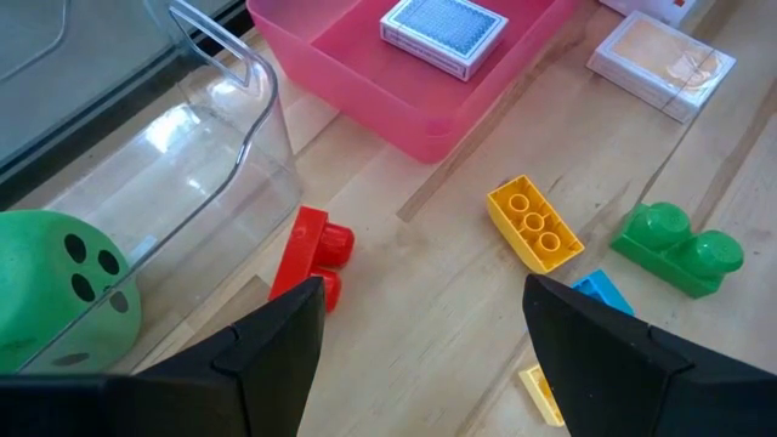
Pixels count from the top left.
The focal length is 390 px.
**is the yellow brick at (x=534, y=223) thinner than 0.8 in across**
Nope.

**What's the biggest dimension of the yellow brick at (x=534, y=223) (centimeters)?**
It's about 6.4 cm long.

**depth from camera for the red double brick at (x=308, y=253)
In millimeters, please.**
The depth is 243 mm.

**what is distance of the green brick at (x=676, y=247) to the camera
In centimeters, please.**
Roughly 24.5 cm.

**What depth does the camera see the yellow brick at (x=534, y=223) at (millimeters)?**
Approximately 262 mm.

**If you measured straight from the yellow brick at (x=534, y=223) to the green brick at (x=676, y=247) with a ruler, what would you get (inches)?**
Estimated: 3.4 in.

